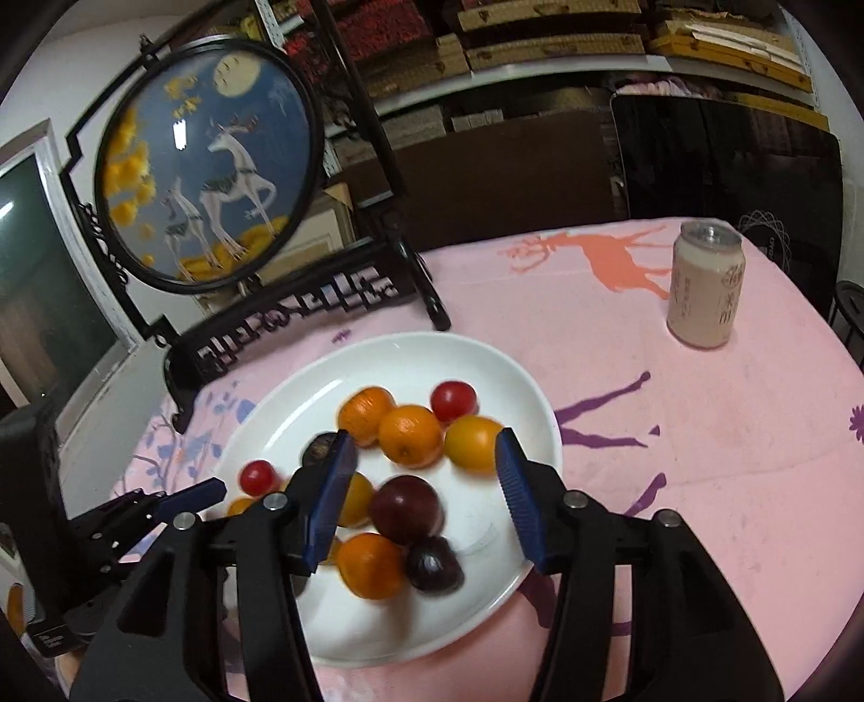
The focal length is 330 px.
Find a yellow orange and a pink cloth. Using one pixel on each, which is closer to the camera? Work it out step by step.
Yellow orange: at (474, 443), depth: about 17.5 cm
Pink cloth: at (702, 432), depth: about 15.4 cm
Compare the depths: 15.4 < 17.5
Closer: pink cloth
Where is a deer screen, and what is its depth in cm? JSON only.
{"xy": [208, 162], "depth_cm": 25.4}
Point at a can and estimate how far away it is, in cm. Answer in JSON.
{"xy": [705, 284], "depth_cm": 17.1}
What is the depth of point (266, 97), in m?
0.234
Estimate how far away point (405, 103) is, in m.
0.789
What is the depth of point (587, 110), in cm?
65.7
